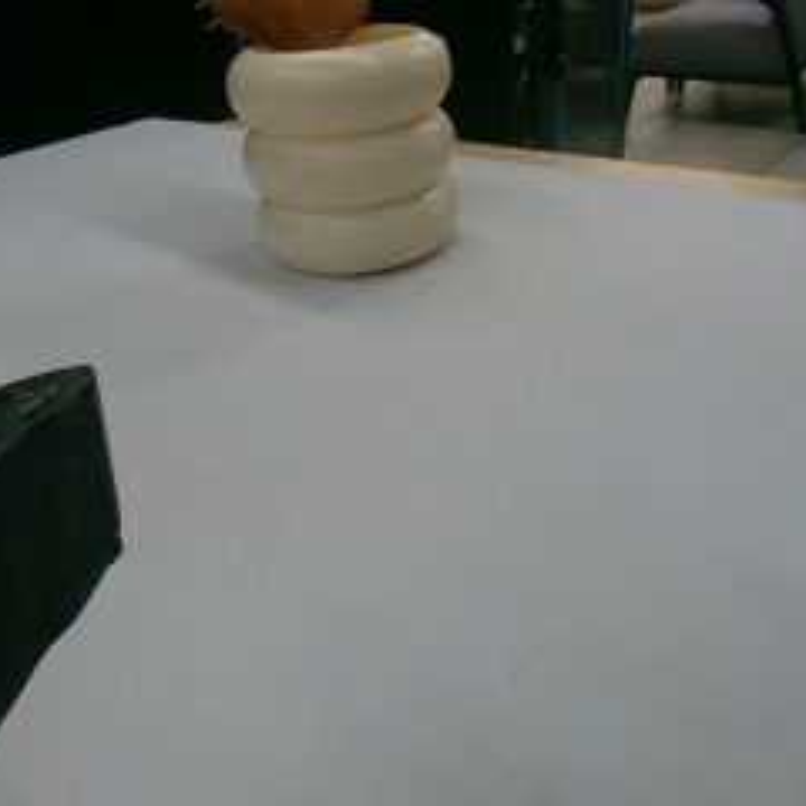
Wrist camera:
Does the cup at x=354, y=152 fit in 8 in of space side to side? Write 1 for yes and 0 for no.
1

